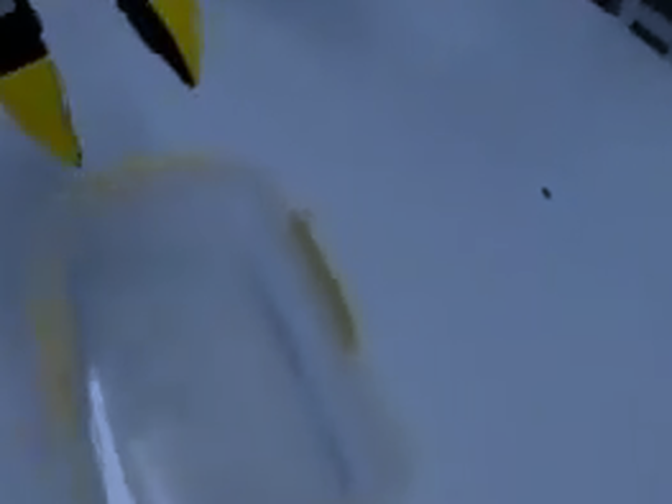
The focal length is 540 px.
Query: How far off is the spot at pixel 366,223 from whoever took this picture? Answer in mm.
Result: Approx. 340 millimeters
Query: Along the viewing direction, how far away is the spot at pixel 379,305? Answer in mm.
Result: Approx. 301 millimeters
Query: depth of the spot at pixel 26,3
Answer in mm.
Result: Approx. 167 millimeters
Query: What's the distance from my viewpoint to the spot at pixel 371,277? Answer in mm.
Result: Approx. 312 millimeters
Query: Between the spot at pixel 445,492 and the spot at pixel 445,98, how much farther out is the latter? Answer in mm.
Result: Approx. 231 millimeters
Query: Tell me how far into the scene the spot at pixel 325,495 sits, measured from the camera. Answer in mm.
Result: Approx. 225 millimeters
